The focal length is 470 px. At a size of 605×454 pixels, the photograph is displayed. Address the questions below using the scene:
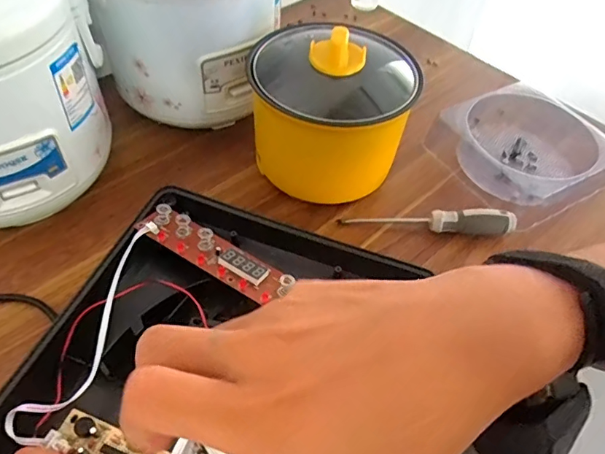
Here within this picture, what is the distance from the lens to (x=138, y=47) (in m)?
0.487

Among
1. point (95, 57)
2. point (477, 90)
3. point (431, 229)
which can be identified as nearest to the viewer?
point (95, 57)

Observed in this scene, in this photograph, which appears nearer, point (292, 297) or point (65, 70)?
point (292, 297)

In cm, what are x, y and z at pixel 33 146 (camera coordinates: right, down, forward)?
(-23.0, -6.9, 40.4)

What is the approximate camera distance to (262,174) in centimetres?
53.4

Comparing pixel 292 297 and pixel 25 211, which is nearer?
pixel 292 297

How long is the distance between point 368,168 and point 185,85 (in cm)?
21.8

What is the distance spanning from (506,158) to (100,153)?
0.476 meters

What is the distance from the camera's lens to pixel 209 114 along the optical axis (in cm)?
54.6

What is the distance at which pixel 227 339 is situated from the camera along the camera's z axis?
17.5 cm

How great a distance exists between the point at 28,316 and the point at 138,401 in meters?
0.323

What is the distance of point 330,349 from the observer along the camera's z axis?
164 millimetres

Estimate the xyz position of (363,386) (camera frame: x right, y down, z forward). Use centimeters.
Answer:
(2.0, 5.4, 15.9)

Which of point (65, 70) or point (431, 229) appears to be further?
point (431, 229)

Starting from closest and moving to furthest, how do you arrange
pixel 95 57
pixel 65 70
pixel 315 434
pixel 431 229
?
pixel 315 434, pixel 65 70, pixel 95 57, pixel 431 229

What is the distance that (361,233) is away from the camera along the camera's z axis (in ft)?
1.647

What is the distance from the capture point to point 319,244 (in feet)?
1.388

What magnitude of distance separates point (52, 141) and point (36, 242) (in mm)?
113

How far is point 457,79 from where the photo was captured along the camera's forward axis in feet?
2.399

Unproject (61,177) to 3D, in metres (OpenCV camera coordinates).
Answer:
(-0.225, -0.046, 0.441)

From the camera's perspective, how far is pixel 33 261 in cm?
44.9

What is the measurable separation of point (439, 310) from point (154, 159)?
45.3cm

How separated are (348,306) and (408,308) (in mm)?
22
